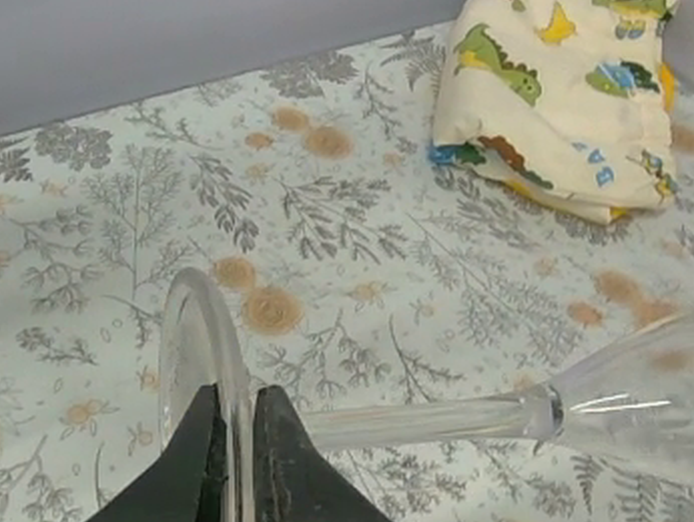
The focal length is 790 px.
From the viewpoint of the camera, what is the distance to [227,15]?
704mm

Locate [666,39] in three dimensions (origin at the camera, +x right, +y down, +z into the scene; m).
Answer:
(0.303, -0.211, 0.803)

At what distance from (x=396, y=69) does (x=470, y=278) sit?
0.25 metres

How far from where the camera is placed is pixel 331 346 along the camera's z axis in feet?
1.62

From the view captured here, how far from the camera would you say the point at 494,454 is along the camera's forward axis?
458mm

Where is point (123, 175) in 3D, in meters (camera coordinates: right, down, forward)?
(-0.167, -0.064, 0.575)

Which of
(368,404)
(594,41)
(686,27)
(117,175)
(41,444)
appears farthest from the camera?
(686,27)

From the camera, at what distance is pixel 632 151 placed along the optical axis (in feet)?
1.98

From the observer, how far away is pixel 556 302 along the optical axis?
0.55 meters

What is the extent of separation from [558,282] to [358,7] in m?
0.37

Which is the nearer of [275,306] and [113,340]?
[113,340]

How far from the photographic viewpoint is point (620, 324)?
0.54m

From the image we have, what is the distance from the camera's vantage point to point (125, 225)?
0.54m

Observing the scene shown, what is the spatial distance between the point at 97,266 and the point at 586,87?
1.306 feet

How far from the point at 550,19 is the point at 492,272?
0.29 metres

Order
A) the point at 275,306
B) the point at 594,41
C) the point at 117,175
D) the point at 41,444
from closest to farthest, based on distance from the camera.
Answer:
1. the point at 41,444
2. the point at 275,306
3. the point at 117,175
4. the point at 594,41

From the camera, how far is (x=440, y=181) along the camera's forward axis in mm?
620

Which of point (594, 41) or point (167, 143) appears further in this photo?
point (594, 41)

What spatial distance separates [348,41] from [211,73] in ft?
0.50

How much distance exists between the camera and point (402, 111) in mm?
677

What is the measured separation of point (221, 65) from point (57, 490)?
45.9 cm

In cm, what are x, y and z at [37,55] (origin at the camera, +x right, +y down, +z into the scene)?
(-25.3, -16.8, 62.3)
